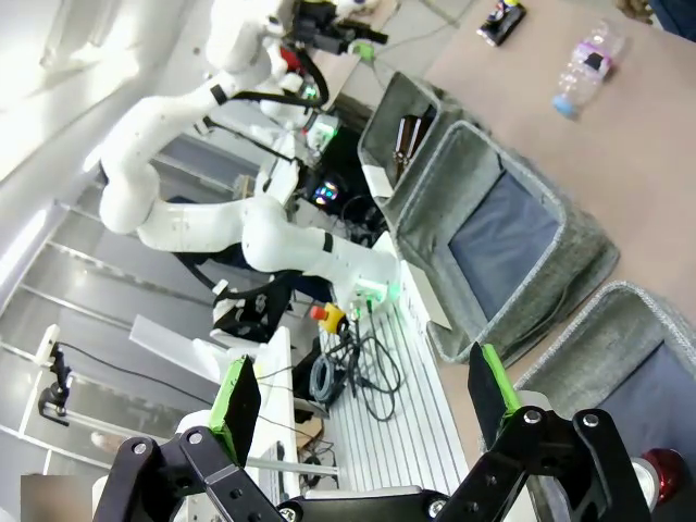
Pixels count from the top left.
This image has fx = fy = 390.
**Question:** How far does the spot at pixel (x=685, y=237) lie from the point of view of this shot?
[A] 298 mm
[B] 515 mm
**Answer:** A

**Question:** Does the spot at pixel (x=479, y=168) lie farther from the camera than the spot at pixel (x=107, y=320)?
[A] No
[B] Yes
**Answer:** A

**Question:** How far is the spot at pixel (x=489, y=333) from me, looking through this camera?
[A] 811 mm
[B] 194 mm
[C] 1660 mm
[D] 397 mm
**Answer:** D

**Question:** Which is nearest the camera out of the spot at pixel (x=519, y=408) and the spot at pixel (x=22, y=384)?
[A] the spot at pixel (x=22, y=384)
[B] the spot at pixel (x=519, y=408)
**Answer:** B

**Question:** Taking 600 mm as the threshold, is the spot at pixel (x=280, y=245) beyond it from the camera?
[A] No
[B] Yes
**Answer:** B

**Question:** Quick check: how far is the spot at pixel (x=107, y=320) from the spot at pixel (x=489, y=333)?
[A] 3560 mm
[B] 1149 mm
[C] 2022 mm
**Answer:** A

